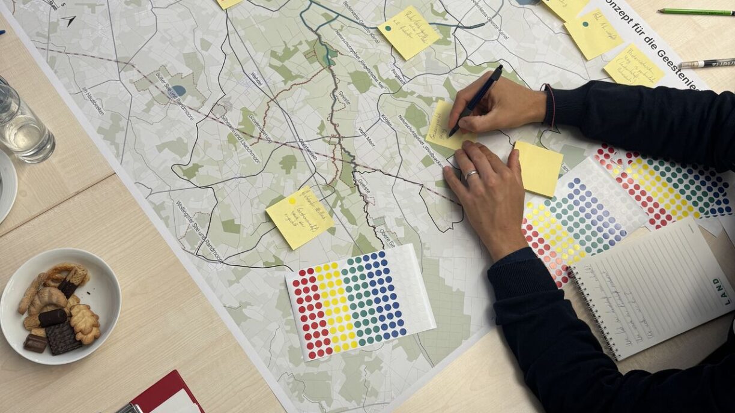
real length of the sticker sheet on map seen at <359, 301>:
7.9 inches
required jaw opening for the dark blue pen:
0.5 inches
the dark blue pen length:
5.5 inches
